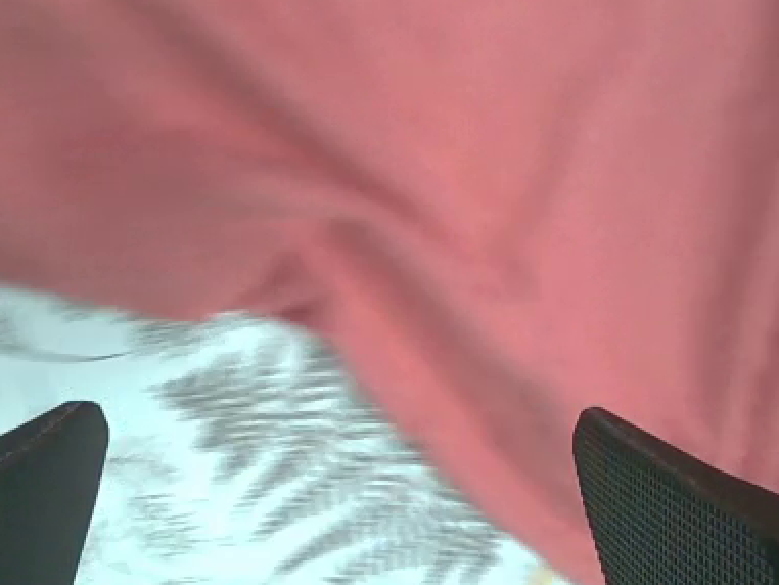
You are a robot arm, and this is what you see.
- the cloth near (622, 121) offset from fingertips along pointing direction: 4.8 inches
- the cloth near (622, 121) side relative to gripper (left/right): right
